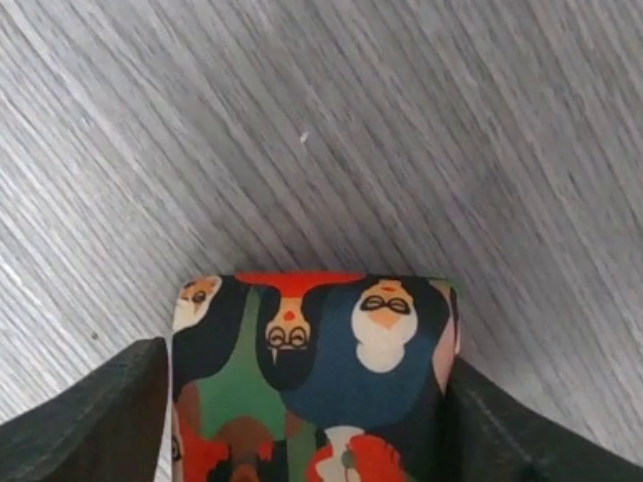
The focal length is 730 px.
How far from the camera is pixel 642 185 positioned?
14.3 centimetres

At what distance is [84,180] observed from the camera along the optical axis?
0.481 ft

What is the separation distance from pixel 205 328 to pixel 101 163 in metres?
0.044

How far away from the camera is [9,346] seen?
0.161 m

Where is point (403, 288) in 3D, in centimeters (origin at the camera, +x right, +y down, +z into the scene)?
(1.4, 0.8, 12.8)

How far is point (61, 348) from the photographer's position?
160 millimetres

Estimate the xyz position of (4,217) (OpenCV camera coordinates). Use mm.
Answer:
(-66, -5, 150)

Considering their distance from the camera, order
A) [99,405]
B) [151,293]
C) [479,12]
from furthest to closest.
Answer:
[151,293], [479,12], [99,405]

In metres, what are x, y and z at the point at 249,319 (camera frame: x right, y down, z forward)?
(-0.013, 0.014, 0.125)

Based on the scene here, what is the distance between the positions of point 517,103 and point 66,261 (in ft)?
0.319

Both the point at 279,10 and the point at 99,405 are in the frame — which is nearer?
the point at 99,405

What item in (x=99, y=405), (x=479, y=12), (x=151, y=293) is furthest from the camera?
(x=151, y=293)

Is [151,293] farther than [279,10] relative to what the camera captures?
Yes

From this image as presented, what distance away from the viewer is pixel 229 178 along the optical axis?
14.6 cm

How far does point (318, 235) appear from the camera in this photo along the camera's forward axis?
0.149 meters

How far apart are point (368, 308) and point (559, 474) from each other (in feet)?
0.163

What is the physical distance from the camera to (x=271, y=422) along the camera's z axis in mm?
119

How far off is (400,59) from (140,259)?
6.7cm

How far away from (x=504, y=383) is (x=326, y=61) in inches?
3.12

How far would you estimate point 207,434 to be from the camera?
12.0 cm

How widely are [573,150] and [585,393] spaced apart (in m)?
0.055

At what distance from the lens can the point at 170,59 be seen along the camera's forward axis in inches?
5.43

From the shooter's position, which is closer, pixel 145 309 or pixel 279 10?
pixel 279 10
